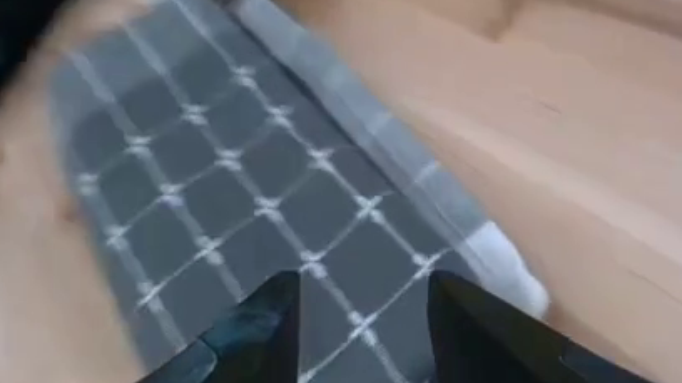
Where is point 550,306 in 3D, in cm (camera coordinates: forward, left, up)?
(19.7, -7.6, -4.2)

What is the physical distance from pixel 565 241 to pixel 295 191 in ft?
0.355

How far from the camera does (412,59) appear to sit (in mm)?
260

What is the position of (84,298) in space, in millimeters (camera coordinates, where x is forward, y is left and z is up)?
(304, 148, -62)

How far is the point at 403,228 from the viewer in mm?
206

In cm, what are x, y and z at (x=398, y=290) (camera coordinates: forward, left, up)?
(19.2, -2.0, -3.5)

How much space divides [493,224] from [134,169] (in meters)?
0.173

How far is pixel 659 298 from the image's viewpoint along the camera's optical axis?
0.184 meters

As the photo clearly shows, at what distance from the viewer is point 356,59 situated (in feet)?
0.902

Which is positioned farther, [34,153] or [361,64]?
[34,153]

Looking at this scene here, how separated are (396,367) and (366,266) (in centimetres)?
3.9

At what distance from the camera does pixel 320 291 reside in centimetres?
20.5

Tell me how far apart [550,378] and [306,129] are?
191 mm

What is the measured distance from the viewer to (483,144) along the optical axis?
0.753 feet

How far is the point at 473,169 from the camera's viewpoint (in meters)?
0.228

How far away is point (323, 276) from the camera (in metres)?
0.207

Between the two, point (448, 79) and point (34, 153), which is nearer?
point (448, 79)

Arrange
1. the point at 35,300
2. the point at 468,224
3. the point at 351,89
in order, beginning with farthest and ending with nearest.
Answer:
1. the point at 35,300
2. the point at 351,89
3. the point at 468,224

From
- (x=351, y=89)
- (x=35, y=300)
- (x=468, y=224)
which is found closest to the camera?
(x=468, y=224)

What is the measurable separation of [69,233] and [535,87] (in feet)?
0.915

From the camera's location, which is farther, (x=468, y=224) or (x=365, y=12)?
(x=365, y=12)

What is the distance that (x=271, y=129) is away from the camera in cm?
25.0

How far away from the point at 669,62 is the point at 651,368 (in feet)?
0.370
